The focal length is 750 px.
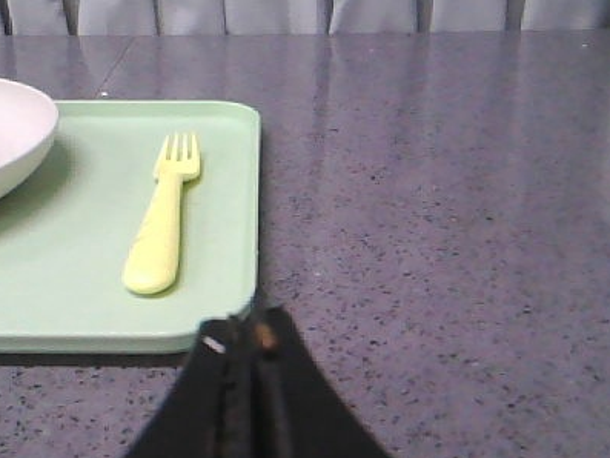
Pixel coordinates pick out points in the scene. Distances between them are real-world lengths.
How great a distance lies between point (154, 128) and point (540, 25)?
0.434 m

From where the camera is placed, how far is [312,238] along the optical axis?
0.357 meters

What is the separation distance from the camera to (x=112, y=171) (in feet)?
1.379

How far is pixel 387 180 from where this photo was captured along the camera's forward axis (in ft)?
1.377

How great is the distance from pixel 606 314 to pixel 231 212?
0.170m

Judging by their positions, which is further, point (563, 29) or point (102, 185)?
point (563, 29)

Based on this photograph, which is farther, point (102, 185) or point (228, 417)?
point (102, 185)

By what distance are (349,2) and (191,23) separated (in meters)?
0.155

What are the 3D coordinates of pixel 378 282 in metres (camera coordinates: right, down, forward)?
(0.031, 0.022, 0.325)

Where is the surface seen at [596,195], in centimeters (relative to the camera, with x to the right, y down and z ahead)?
(14.8, -1.8, 40.6)

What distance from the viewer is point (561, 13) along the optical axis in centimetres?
73.6

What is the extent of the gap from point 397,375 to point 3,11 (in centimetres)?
63.5

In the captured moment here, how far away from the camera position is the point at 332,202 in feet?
1.288

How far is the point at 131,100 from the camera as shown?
0.541 m

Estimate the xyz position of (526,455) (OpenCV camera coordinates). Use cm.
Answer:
(6.5, 6.7, 24.0)

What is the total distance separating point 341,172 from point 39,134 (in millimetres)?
175

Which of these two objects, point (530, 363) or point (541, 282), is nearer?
point (530, 363)

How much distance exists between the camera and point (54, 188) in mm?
398

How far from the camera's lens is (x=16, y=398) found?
0.828 feet

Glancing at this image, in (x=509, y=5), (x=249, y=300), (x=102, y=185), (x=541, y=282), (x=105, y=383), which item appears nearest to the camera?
(x=105, y=383)

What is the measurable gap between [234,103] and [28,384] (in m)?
0.271

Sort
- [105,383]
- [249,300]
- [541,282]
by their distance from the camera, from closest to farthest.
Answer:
[105,383] < [249,300] < [541,282]

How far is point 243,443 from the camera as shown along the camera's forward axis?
87 mm
